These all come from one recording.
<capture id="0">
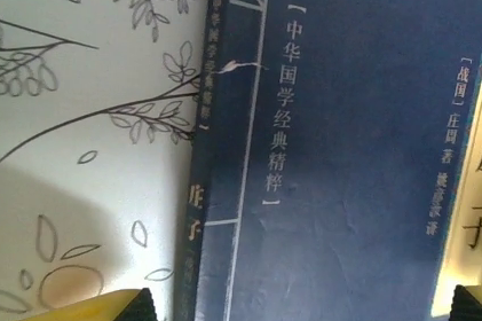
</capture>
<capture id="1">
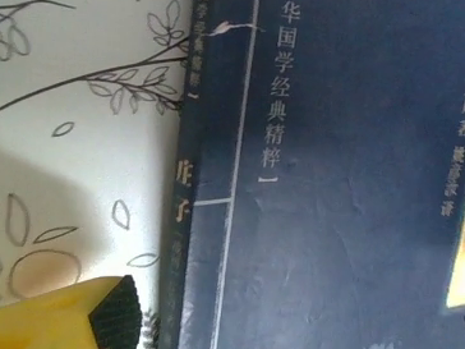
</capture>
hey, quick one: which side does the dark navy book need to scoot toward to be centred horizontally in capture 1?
Left

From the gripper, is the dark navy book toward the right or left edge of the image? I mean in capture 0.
Right

